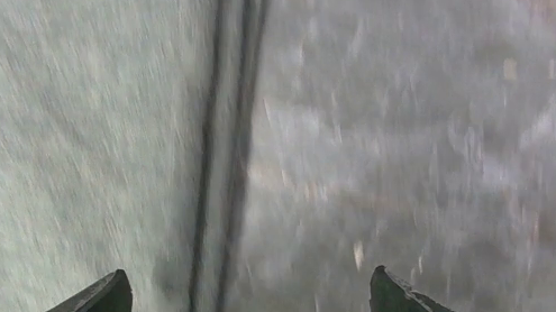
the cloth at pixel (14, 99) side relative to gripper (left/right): left
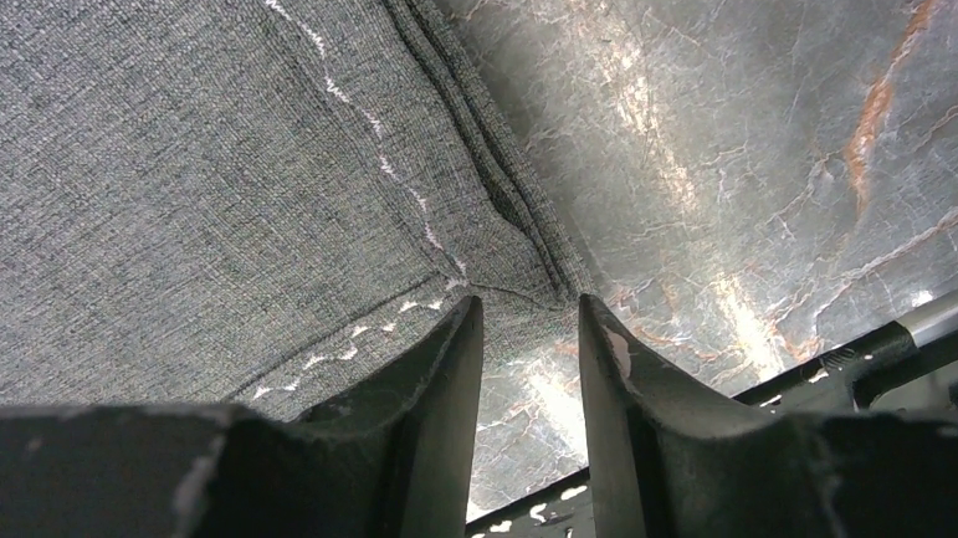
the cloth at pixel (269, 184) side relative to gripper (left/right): left
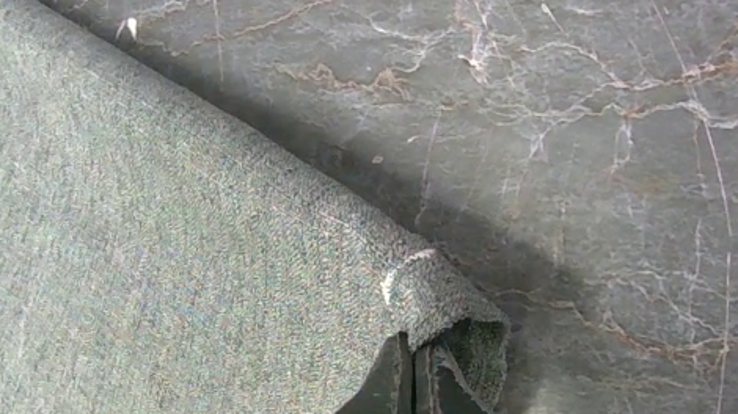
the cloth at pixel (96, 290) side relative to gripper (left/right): left
